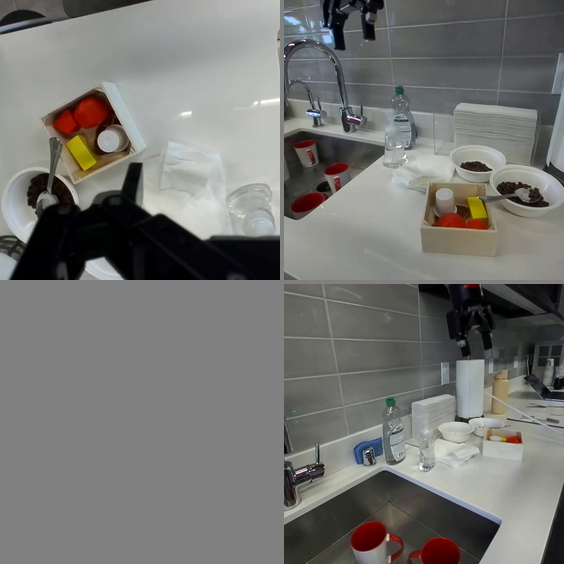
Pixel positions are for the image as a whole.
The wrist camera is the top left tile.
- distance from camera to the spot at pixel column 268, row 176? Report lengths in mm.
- around 486 mm
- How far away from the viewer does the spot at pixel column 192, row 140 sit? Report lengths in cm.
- around 50.8 cm
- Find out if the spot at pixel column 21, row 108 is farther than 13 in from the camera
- yes
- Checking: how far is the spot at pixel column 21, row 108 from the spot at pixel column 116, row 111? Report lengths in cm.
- around 22.3 cm
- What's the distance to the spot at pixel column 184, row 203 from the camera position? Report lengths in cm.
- around 51.8 cm
